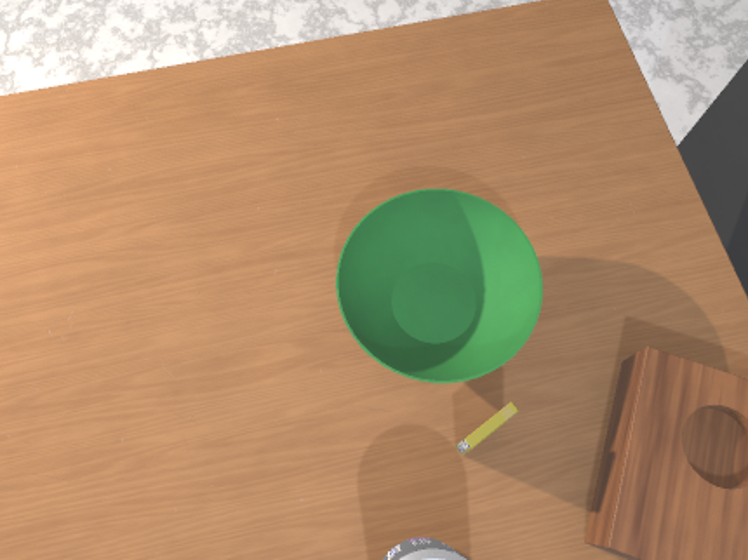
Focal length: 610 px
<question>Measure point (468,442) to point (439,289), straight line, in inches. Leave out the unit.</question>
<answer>5.1</answer>
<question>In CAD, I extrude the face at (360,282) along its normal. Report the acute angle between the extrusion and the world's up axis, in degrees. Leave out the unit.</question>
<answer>52</answer>
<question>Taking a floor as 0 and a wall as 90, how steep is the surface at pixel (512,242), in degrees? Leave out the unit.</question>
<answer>63</answer>
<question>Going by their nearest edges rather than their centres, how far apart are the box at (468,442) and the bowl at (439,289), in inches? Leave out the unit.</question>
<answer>0.9</answer>
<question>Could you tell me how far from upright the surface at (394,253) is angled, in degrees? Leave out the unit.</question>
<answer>43</answer>
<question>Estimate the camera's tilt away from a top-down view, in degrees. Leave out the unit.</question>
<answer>20</answer>
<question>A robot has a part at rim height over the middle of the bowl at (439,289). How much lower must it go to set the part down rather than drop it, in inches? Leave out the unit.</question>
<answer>2.0</answer>
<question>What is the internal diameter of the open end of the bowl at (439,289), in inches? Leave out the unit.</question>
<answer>5.6</answer>
